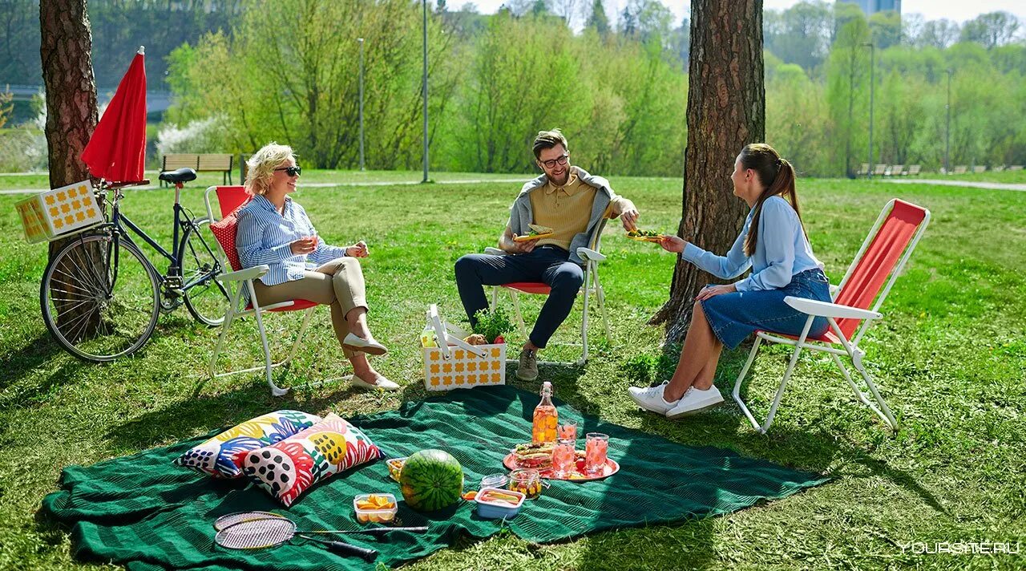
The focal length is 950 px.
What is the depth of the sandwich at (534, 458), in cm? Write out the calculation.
Edges: (514, 456), (552, 456)
Physical span ≈ 15.1 cm
Span in pixels = 552 − 514 = 38 px
Distance from the camera = focal length × physical span / span in pixels = 950 × 15.1 / 38 = 377.5 cm
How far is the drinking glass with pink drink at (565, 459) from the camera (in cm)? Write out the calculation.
Edges: (564, 439), (563, 479)
Physical span ≈ 15.8 cm
Span in pixels = √((564 − 563)² + (479 − 439)²) = 40 px
Distance from the camera = focal length × physical span / span in pixels = 950 × 15.8 / 40 = 375.2 cm
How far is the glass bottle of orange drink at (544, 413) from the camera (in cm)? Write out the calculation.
Edges: (546, 381), (544, 444)
Physical span ≈ 26.4 cm
Span in pixels = √((546 − 544)² + (444 − 381)²) = 63 px
Distance from the camera = focal length × physical span / span in pixels = 950 × 26.4 / 63 = 398.1 cm
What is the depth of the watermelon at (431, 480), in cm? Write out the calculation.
Edges: (399, 480), (464, 480)
Physical span ≈ 23.0 cm
Span in pixels = 464 − 399 = 65 px
Distance from the camera = focal length × physical span / span in pixels = 950 × 23.0 / 65 = 336.2 cm
